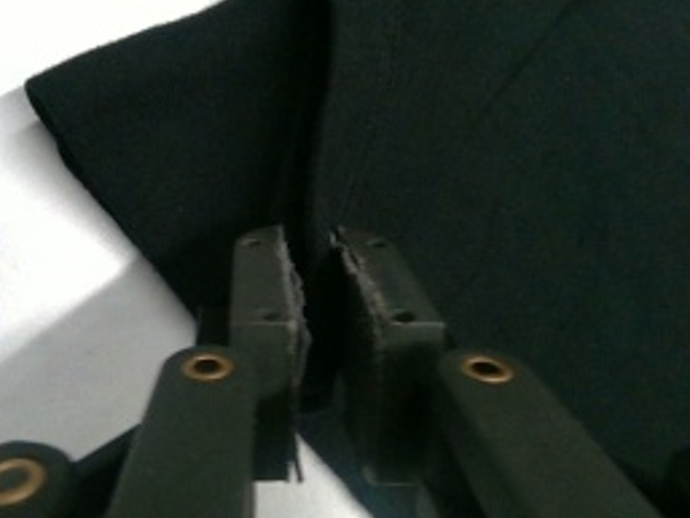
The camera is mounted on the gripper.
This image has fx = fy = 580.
farther from lens, pixel (449, 111) or pixel (28, 138): pixel (449, 111)
farther from lens, pixel (425, 173) or the dark cloth @ (551, 186): dark cloth @ (551, 186)
farther from lens, pixel (489, 119) or pixel (546, 4): pixel (546, 4)
distance camera to pixel (621, 350) (mm): 171
depth of pixel (516, 22) (mm): 195
est. distance pixel (28, 138) to the dark cloth @ (551, 186) (mm): 141
